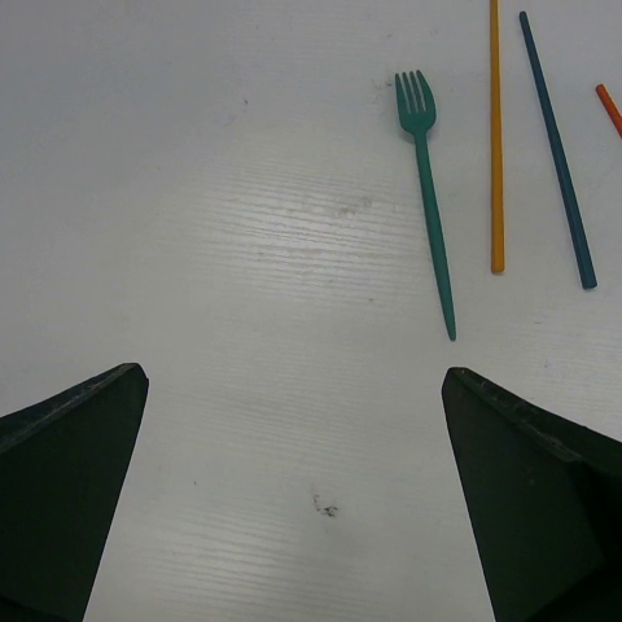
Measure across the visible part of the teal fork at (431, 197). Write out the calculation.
Physical size ~ 17.6 cm
Endpoints: (410, 71), (455, 338)
Size in pixels = sqrt((455 - 410)**2 + (338 - 71)**2) = 271 px
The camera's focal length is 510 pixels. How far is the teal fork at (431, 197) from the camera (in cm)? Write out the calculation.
Distance from the camera = focal length * physical size / size in pixels = 510 * 17.6 / 271 = 33.1 cm
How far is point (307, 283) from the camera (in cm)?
31.8
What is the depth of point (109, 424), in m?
0.125
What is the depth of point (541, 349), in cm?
30.3
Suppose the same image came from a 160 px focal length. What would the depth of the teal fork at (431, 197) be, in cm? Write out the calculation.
Distance from the camera = focal length * physical size / size in pixels = 160 * 17.6 / 271 = 10.4 cm
